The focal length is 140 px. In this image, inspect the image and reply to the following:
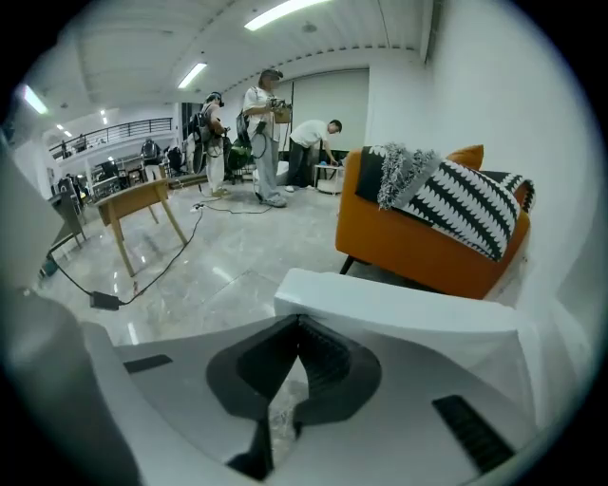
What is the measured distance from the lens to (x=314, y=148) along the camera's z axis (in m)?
2.465

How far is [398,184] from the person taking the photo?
32.6cm

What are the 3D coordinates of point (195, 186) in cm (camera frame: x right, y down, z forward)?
(-251.6, -140.6, 279.3)

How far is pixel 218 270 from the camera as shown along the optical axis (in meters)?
0.674

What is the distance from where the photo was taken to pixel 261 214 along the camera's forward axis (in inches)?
52.73

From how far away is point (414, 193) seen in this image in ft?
1.029

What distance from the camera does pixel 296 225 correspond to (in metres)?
1.174

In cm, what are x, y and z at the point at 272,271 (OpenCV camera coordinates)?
(-14.8, 12.6, 70.0)

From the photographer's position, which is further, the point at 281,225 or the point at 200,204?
the point at 200,204

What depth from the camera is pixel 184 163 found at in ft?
9.643

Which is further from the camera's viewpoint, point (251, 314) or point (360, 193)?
point (251, 314)

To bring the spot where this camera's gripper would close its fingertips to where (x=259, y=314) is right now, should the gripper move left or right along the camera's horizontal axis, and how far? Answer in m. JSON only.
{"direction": "left", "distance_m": 0.149}

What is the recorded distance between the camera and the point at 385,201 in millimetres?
364

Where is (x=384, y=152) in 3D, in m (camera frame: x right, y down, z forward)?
(0.240, -0.273, 0.341)

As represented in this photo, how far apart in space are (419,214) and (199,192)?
9.945ft

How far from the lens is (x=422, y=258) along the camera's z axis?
0.396m

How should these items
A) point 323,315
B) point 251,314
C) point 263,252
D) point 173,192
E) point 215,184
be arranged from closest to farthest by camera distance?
1. point 323,315
2. point 251,314
3. point 263,252
4. point 215,184
5. point 173,192

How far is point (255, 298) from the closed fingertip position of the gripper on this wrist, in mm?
511

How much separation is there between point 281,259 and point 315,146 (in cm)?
264.2

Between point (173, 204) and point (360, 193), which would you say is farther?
point (173, 204)

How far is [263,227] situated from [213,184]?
1428 mm

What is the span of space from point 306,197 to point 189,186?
291.9 cm

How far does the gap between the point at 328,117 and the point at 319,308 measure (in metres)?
3.479

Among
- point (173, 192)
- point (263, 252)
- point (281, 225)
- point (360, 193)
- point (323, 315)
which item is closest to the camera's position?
point (323, 315)

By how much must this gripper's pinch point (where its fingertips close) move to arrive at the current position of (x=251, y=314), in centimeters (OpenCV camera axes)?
(-18.1, 20.4, 38.2)

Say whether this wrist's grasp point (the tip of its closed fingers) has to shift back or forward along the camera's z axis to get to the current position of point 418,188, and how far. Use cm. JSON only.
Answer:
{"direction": "forward", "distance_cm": 19.8}

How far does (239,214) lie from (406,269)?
138.8 cm
